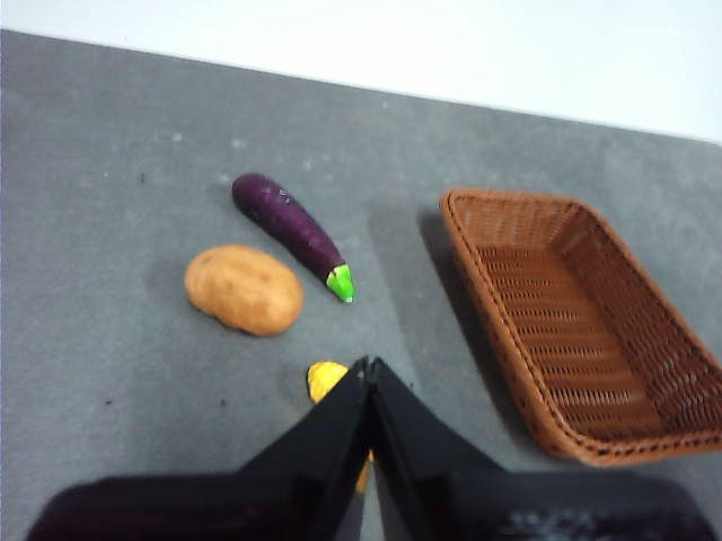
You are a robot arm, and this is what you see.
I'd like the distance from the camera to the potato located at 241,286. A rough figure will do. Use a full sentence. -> Relative to the camera, the potato located at 241,286 sits at a depth of 15 inches.
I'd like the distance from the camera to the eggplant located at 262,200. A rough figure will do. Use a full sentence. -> Relative to the camera, the eggplant located at 262,200 sits at a depth of 19 inches.
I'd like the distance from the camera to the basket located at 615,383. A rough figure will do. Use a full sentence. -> Relative to the camera, the basket located at 615,383 sits at a depth of 18 inches.
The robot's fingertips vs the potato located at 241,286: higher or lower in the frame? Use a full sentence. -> The robot's fingertips are lower in the frame.
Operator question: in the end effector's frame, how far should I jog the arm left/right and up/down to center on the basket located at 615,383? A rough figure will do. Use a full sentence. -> In the end effector's frame, pointing the fingers straight at the basket located at 615,383 calls for a shift of 9 inches right and 7 inches down.
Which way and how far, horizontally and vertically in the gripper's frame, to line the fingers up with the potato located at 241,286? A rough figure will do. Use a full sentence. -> Aligning the claw with the potato located at 241,286 in the tool frame takes 4 inches left and 3 inches down.
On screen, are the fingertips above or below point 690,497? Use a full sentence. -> In the camera image, the fingertips are above point 690,497.
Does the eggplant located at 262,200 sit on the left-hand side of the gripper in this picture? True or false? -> true
